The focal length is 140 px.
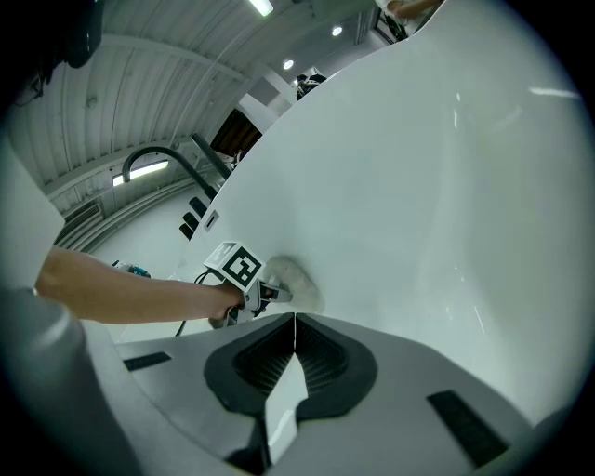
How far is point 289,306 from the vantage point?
363 mm

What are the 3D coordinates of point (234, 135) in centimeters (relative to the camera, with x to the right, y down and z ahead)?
(-154.4, -277.6, 285.9)

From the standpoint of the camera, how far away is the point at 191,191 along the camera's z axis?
3.299m

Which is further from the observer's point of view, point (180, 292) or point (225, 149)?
point (225, 149)

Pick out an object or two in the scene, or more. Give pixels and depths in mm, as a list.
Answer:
- curved faucet (183,163): 345 mm

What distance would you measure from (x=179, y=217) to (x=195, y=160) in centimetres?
146.0

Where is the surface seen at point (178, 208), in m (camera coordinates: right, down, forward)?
(-2.938, -0.915, 2.882)

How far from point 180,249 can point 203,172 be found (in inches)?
88.59

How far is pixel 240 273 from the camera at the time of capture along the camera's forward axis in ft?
0.787

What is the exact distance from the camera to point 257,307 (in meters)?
0.270

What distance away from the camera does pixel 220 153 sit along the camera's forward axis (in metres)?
3.409

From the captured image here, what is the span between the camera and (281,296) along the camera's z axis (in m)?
0.323

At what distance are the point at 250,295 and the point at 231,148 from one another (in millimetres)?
4292

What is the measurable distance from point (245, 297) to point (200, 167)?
14.070ft

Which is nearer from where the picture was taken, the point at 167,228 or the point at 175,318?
the point at 175,318

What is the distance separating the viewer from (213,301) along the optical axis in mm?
225

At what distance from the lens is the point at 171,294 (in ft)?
0.582

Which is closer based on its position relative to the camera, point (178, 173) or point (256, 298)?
point (256, 298)
